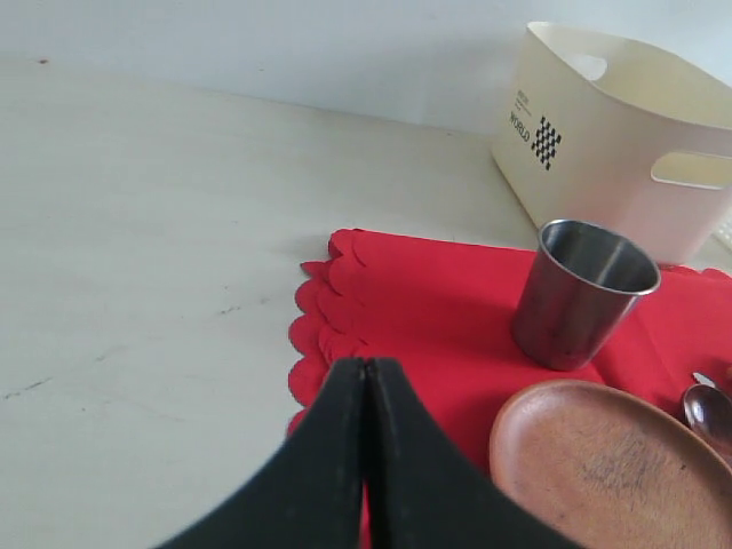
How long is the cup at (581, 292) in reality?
~96 millimeters
